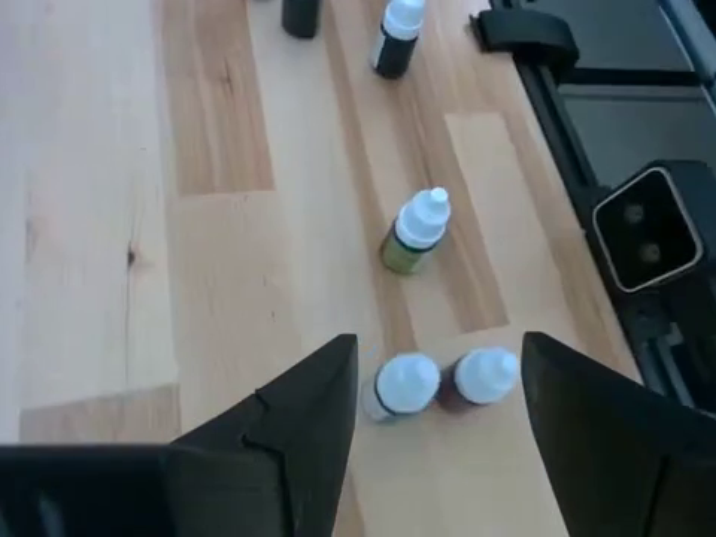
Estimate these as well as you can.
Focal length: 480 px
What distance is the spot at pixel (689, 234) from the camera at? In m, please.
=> 0.173 m from the camera.
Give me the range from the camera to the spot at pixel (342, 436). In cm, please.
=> 8.9 cm or so.
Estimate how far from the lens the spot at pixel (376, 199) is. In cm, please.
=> 21.5 cm.
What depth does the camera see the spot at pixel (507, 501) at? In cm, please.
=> Estimated at 17.3 cm.
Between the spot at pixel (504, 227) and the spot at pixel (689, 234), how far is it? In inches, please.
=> The distance is about 3.0 in.
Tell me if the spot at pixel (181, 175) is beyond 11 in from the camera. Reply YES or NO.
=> NO
